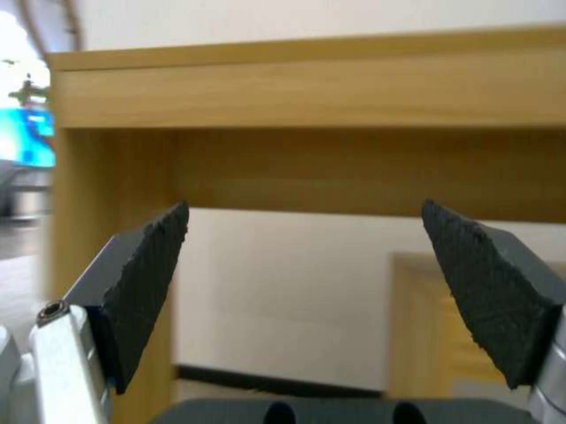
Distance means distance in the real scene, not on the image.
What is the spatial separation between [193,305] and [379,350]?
2.291 ft

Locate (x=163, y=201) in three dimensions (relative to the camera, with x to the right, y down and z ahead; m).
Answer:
(-0.316, -0.020, 0.750)

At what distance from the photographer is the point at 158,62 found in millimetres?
457

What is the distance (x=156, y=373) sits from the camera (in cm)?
79.4

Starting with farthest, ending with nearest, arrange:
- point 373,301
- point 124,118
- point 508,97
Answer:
point 373,301 > point 124,118 > point 508,97

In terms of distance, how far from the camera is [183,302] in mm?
1130

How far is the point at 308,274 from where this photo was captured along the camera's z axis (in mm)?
1017

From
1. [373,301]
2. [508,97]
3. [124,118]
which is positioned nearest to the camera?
[508,97]

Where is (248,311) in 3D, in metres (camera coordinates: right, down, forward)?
(-0.133, 0.279, 1.069)

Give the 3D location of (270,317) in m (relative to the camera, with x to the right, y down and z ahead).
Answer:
(-0.048, 0.290, 1.050)

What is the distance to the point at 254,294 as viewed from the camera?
106.3cm

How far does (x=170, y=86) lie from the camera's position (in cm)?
45.2

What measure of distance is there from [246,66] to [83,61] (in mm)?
303

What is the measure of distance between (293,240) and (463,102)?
0.73m

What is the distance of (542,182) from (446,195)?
0.576ft

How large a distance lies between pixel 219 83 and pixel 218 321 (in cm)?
82.6

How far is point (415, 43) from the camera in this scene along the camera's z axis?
1.183 feet

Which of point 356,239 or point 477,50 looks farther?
point 356,239

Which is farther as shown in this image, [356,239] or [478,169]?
[356,239]

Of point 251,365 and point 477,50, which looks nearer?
point 477,50

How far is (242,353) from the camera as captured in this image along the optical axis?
42.36 inches

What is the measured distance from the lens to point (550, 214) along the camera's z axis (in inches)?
22.60

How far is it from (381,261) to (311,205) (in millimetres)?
396
